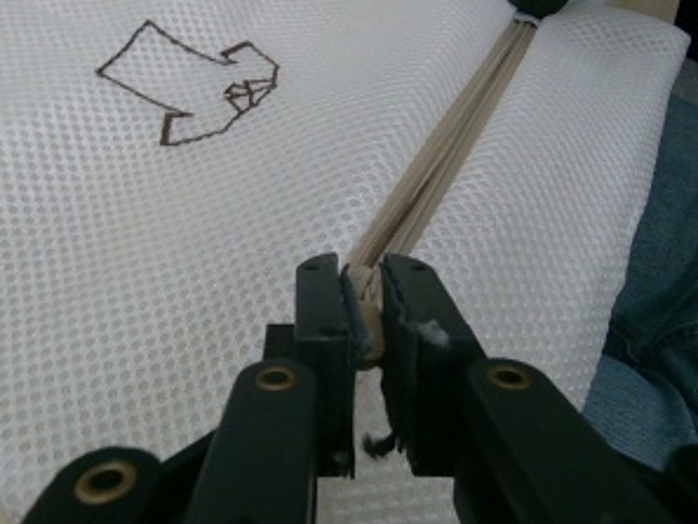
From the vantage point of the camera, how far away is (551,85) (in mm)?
220

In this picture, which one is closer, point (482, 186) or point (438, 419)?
point (438, 419)

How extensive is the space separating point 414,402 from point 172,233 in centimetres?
11.2

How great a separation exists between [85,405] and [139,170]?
8.0 centimetres

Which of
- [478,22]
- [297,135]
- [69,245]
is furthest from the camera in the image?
[478,22]

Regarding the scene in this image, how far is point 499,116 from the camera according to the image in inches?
8.11

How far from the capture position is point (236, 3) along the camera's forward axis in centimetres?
22.1

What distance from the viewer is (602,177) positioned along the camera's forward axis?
202 mm

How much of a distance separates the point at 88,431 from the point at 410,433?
0.309 feet

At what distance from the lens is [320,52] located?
0.22m

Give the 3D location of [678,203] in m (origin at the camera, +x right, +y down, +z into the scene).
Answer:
(0.188, -0.034, 0.302)

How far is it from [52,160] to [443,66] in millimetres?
160

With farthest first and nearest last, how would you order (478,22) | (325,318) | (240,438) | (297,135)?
(478,22)
(297,135)
(325,318)
(240,438)

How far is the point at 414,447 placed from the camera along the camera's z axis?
0.08 meters

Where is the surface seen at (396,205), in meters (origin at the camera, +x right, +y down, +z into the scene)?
(0.016, -0.019, 0.177)

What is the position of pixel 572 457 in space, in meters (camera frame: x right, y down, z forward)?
(0.024, 0.021, 0.057)

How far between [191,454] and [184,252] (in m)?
0.10

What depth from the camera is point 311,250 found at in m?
0.16

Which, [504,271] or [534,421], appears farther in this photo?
[504,271]

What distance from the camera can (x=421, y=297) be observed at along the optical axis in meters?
0.09

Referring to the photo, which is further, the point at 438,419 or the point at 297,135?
the point at 297,135

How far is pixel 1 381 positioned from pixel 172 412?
0.167 ft

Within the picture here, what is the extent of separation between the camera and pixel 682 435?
0.23 metres
